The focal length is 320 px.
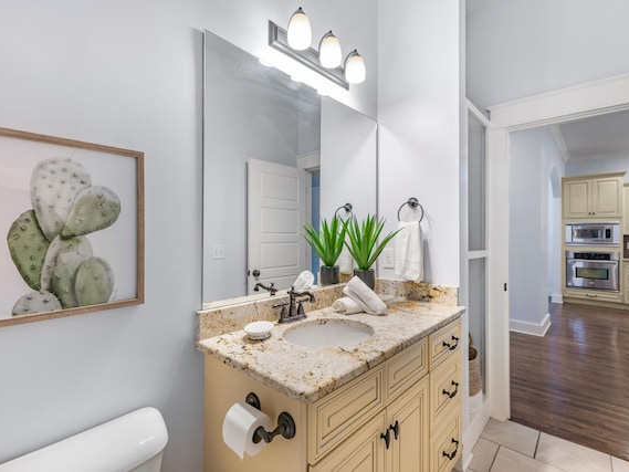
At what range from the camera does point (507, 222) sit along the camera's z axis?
7.64 ft

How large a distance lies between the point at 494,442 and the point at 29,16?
9.66 feet

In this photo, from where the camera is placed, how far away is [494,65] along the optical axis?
233 centimetres

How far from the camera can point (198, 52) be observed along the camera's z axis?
1179 mm

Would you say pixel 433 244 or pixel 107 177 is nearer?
pixel 107 177

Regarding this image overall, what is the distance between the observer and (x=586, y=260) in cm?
577

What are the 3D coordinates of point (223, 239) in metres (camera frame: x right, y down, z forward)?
(-0.37, 0.01, 1.28)

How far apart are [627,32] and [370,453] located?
8.57 feet

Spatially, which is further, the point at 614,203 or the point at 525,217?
the point at 614,203

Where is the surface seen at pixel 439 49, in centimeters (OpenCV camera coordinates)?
(71, -107, 182)

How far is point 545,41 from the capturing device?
211 centimetres

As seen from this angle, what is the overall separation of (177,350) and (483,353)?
2171mm

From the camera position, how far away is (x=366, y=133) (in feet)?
6.67

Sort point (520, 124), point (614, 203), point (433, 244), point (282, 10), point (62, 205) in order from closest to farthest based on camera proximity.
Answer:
point (62, 205) → point (282, 10) → point (433, 244) → point (520, 124) → point (614, 203)

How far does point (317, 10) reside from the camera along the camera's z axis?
167 centimetres

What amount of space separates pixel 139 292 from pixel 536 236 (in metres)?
4.60

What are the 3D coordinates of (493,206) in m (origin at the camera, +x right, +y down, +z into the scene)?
(1.30, -0.22, 2.32)

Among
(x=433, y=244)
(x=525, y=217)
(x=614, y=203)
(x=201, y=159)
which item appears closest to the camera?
(x=201, y=159)

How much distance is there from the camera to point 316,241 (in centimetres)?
172

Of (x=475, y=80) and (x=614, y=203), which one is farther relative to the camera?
(x=614, y=203)

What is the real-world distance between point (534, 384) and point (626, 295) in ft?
13.9

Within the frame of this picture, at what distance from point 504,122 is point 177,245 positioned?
2304 mm

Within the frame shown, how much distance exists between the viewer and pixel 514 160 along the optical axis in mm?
4260
